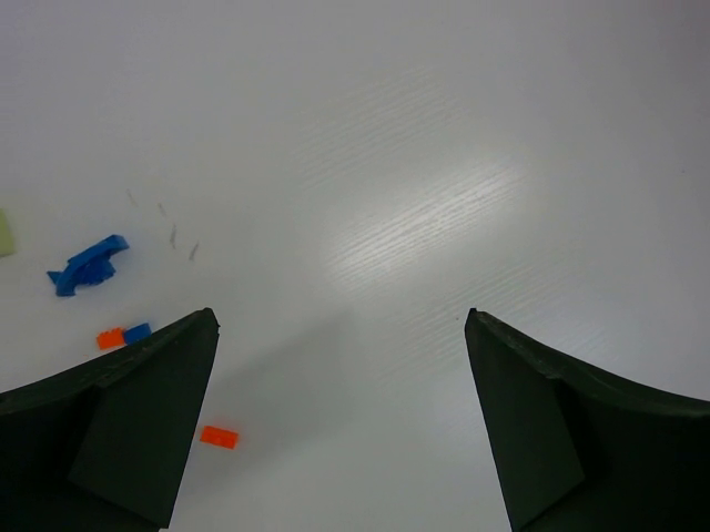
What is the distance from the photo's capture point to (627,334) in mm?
345

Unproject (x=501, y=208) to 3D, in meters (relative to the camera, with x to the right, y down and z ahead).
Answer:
(0.110, -0.045, 0.334)

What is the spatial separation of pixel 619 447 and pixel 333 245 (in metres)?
0.26

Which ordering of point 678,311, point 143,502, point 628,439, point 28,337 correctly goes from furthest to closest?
point 678,311 → point 28,337 → point 143,502 → point 628,439

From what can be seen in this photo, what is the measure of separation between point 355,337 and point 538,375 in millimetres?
229

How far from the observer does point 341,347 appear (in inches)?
12.32

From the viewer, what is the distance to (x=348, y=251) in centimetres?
31.6

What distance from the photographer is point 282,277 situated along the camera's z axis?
309mm

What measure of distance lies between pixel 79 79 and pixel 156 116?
0.06 meters

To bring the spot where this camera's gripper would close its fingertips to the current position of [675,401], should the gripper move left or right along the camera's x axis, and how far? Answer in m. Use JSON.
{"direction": "right", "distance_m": 0.059}

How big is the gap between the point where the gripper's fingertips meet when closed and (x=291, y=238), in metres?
0.17

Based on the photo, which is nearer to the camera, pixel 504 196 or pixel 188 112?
pixel 188 112

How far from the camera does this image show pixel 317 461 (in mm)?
308

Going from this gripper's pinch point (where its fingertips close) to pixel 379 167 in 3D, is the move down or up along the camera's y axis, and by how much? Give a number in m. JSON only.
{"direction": "up", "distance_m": 0.092}

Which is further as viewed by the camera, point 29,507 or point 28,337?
point 28,337

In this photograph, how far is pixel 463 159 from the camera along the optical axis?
0.33 metres

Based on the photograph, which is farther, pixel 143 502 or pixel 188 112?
pixel 188 112

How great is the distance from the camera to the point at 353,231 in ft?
1.04

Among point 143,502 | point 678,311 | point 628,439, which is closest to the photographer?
point 628,439

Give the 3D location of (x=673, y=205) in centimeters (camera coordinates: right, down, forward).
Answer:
(26.0, -5.1, 35.6)

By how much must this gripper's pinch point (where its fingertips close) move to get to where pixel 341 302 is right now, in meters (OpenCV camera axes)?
(-0.006, 0.007, 0.165)

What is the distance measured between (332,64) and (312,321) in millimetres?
189

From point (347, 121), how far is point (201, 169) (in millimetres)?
110

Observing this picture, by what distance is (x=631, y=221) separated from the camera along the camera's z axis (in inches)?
13.76

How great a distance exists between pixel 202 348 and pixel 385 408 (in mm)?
206

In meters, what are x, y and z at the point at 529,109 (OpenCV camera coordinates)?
(0.134, -0.124, 0.340)

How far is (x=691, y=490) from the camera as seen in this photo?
0.181ft
